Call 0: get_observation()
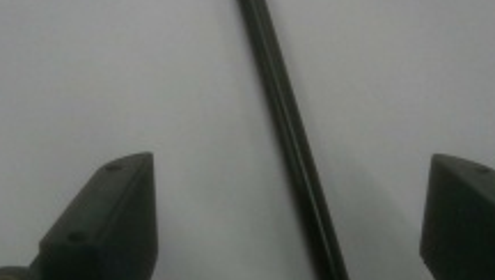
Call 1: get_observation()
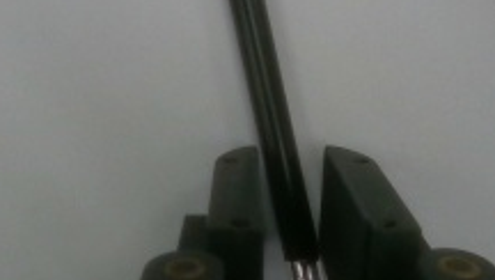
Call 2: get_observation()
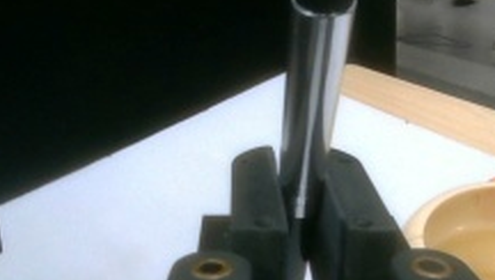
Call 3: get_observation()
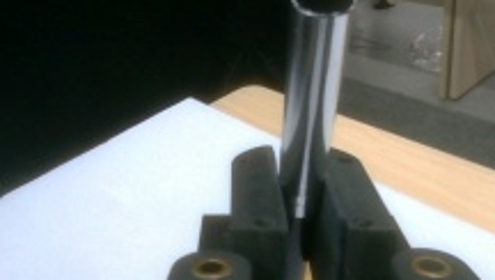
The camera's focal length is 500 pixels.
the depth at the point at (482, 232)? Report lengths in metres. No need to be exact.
0.37m
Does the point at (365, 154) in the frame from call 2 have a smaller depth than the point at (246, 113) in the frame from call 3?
Yep
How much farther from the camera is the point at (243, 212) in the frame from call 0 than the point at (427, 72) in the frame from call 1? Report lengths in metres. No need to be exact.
0.02m
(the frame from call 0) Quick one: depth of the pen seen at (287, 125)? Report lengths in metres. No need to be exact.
0.13m
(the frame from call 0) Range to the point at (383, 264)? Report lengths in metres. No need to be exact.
0.13m
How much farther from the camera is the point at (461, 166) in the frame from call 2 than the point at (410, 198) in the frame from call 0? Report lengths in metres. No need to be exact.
0.29m
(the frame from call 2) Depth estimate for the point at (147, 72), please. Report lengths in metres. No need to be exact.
1.06m
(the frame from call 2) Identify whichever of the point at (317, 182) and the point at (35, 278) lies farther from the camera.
The point at (35, 278)
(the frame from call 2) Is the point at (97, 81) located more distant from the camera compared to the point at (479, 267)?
Yep
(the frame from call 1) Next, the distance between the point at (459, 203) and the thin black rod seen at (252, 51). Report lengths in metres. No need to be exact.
0.06m
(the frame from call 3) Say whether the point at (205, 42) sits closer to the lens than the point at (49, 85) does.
Nope
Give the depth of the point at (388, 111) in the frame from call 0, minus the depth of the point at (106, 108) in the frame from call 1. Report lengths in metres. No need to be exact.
0.02m
